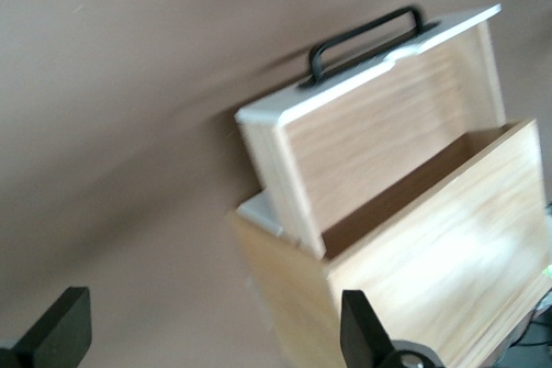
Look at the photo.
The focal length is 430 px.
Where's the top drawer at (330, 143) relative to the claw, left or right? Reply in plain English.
Pretty sure it's right.
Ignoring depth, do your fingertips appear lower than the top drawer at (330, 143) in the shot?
Yes.
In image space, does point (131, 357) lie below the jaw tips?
Yes.
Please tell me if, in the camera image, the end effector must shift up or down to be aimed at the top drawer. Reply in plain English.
Up, in its own frame.
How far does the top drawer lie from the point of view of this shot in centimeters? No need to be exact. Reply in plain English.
It's roughly 50 centimeters from the lens.
